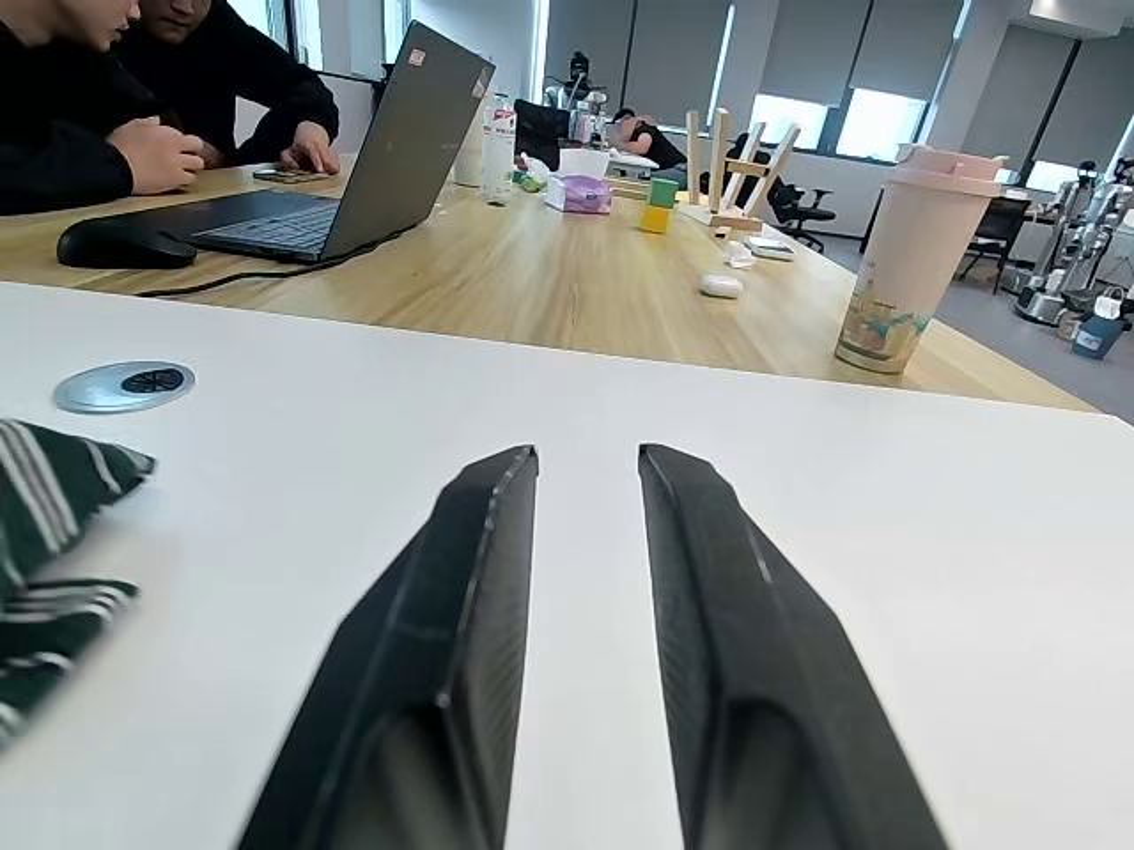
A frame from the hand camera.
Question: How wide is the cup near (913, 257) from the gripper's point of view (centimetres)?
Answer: around 7.1 centimetres

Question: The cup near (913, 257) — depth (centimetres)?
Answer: around 42.6 centimetres

